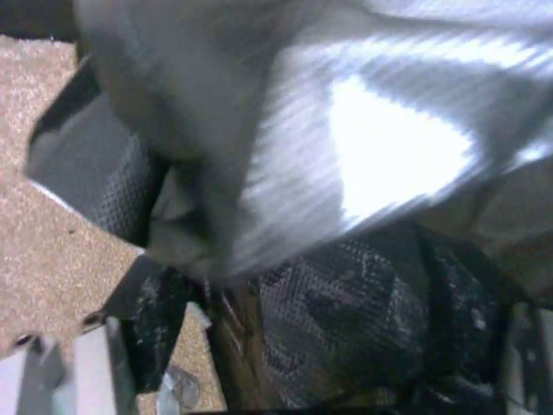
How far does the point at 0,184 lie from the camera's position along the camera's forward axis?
0.300 m

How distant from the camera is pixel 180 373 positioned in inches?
11.89

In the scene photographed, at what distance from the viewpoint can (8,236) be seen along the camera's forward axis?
289 mm

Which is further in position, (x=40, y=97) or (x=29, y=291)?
(x=40, y=97)

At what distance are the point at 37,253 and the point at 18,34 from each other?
0.212 m

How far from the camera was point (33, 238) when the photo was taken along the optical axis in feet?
0.967

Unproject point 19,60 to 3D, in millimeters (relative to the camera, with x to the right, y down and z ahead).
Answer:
(-312, -137, 337)

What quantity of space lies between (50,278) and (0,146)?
12.9 cm

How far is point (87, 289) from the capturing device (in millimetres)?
298

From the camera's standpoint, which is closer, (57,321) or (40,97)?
(57,321)

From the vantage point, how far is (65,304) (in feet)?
0.949

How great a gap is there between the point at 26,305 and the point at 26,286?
0.57 inches

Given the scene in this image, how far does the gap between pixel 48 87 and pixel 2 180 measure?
0.098 m

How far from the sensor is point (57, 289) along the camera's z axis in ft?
0.952

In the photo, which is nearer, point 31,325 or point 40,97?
point 31,325

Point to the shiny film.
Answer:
(374, 143)

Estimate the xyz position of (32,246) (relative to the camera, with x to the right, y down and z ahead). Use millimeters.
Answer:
(-258, 28, 293)

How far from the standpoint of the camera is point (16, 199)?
300mm
